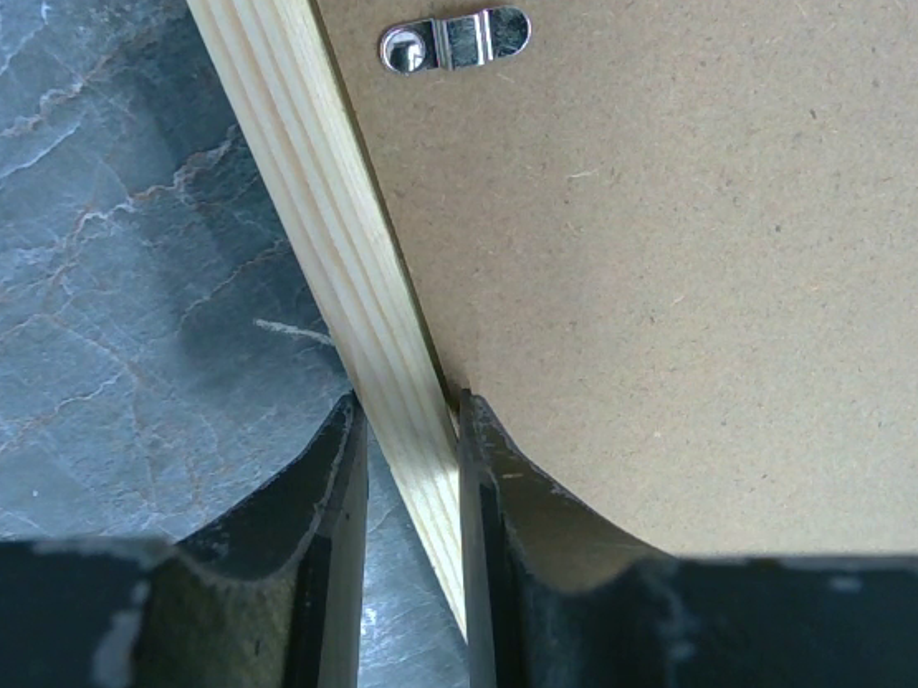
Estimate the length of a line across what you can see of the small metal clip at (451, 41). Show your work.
Actual span ≈ 2.6 cm
Endpoints: (380, 54), (530, 28)
Span in pixels = √((530 - 380)² + (54 - 28)²) = 152 px
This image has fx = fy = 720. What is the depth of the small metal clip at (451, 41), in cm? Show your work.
Distance = focal length · actual span / span in pixels = 720 · 2.6 / 152 = 12.3 cm
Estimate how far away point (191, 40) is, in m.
0.114
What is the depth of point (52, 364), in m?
0.138
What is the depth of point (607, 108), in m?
0.132
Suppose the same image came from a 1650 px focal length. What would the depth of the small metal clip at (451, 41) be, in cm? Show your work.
Distance = focal length · actual span / span in pixels = 1650 · 2.6 / 152 = 28.2 cm
